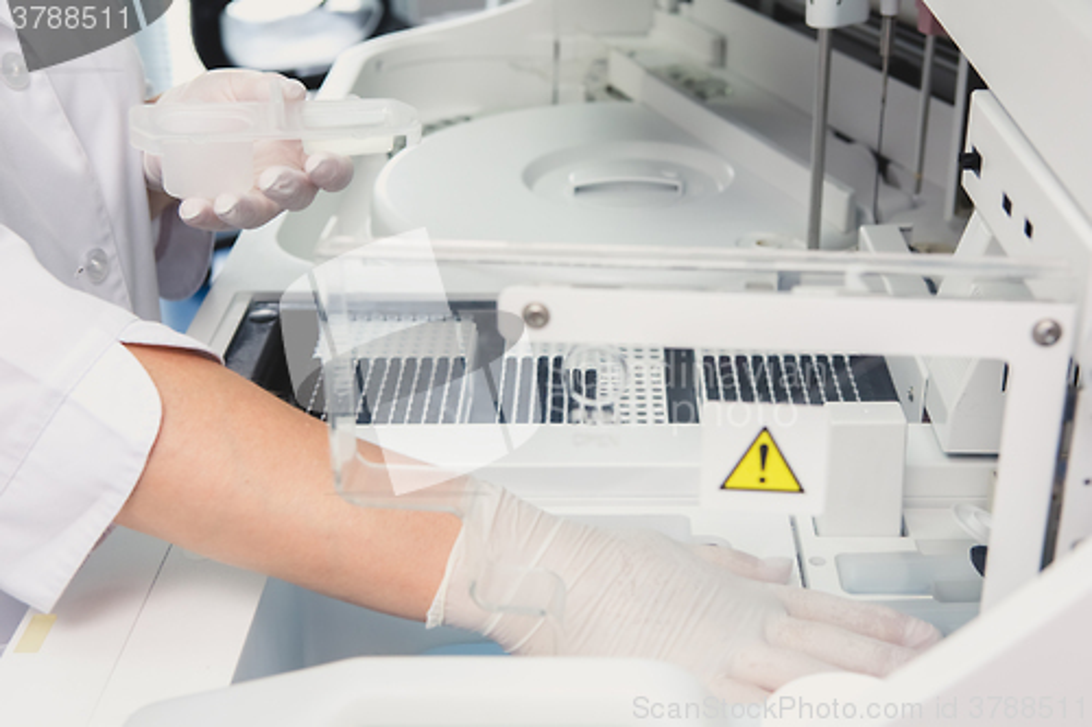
The metal rod at (x=820, y=138) — real length? Report lengths in millimeters. Just the number.

138

The white latex glove at (x=665, y=605) is how far from the circular machine cover at (x=579, y=182)? Report lengths in millimeters. Just the number.

646

Whats the length of the clear plastic container
Report lengths in millimeters. Just the number.

154

Judging by the image, how wide do you think the metal rod at (x=820, y=138) is? Report lengths in millimeters. Just the number.

7

Which is further into the scene, the white latex glove at (x=665, y=605) or the circular machine cover?

circular machine cover

